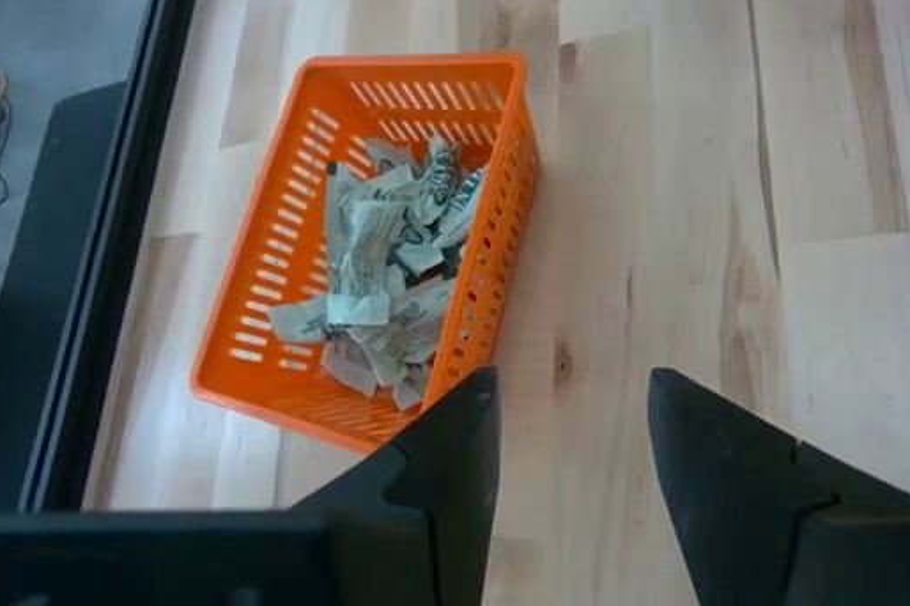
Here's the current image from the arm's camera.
> How far do I need to slide sideways to line up with the basket @ (x=271, y=234)? Answer in cm. Roughly is fine.
12 centimetres to the left.
